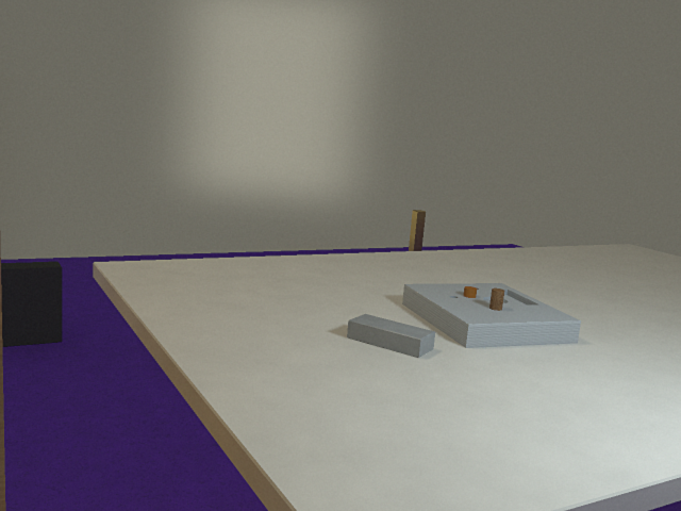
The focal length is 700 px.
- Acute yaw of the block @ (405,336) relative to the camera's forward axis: 58 deg
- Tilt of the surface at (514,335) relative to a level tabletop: 90 deg
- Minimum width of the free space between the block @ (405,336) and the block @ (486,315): 5.1 centimeters
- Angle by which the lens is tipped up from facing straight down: 78 deg
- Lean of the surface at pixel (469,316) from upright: 89 deg
